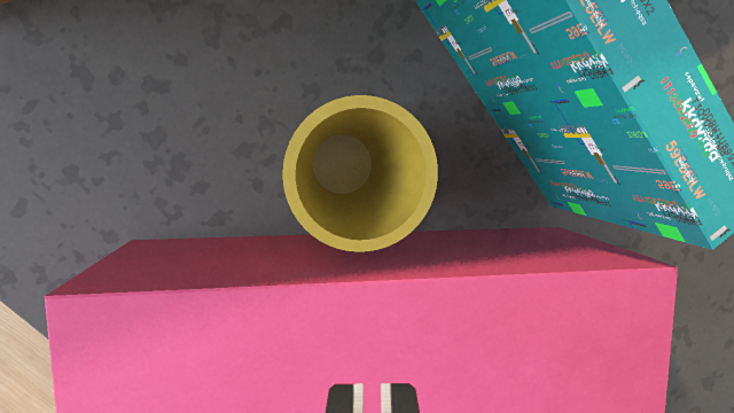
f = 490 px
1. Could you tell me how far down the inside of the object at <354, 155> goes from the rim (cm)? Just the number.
7
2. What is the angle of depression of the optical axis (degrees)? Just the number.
78
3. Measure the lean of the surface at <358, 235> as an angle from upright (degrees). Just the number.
6
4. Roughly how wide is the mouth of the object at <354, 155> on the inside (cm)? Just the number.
5
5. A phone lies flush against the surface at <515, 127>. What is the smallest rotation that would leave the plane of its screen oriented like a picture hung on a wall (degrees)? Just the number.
0
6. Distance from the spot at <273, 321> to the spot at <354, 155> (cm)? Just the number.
10
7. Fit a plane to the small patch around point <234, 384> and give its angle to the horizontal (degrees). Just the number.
0
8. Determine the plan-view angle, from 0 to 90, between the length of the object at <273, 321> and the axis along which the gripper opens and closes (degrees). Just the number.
1
